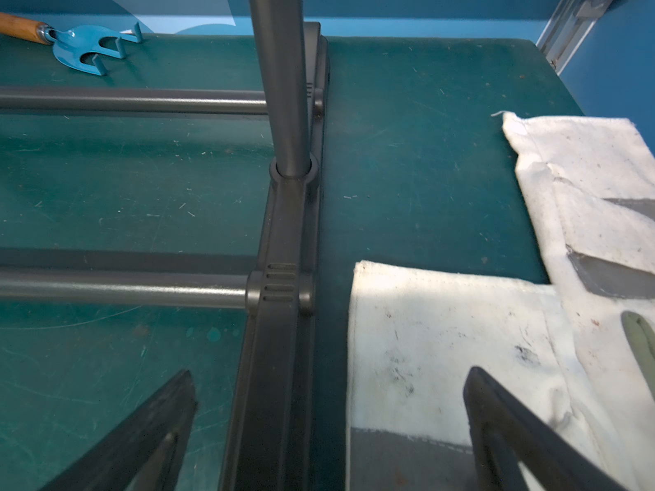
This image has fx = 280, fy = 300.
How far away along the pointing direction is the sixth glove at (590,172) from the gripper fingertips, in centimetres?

16.3

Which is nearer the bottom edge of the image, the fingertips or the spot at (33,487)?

the spot at (33,487)

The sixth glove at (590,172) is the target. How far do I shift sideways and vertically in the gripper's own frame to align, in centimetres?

right by 21.9; up by 2.7

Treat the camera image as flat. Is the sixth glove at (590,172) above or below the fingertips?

above

